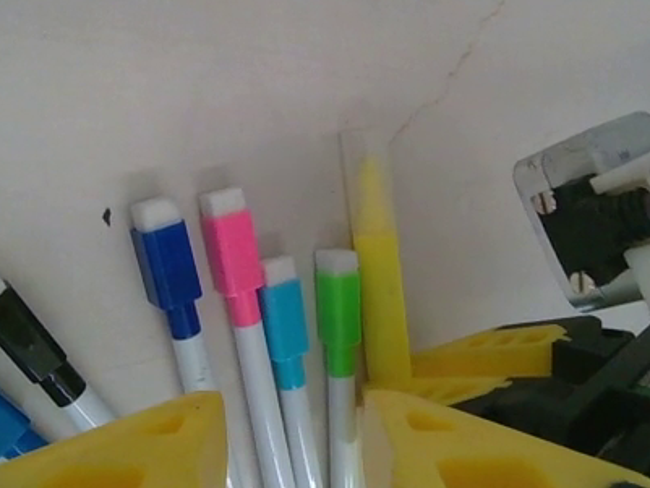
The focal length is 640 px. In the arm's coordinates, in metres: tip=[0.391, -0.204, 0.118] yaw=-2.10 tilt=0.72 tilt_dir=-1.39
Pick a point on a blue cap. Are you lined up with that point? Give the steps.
Blue cap: at (281, 300)
Going straight down, the gripper lands at: (98, 314)
Offset right in the picture ≈ 0.053 m
Offset up in the picture ≈ 0.000 m
Picture right, in the arm's axes = (cos(yaw), sin(yaw)) = (cos(-2.10), sin(-2.10)) = (-0.505, -0.863)
Picture up, in the arm's axes = (-sin(yaw), cos(yaw)) = (0.863, -0.505)
Move = offset right · picture right + offset up · picture up = 0.053 · (-0.505, -0.863) + 0.000 · (0.863, -0.505) = (-0.027, -0.046) m
Target = tip + move = (0.391, -0.204) + (-0.027, -0.046) = (0.364, -0.250) m
Distance to move = √((-0.027)² + (-0.046)²) = 0.053 m
Lined up (within 0.02 m)? 0.053 ≥ 0.02, so no
